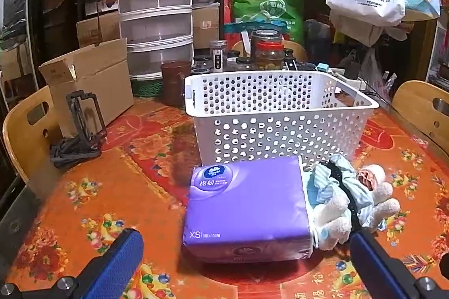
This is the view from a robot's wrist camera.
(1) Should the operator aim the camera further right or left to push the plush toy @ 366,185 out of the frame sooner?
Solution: Left.
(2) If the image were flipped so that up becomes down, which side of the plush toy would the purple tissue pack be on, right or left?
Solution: Left.
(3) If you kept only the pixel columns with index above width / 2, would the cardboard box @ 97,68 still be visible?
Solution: No.
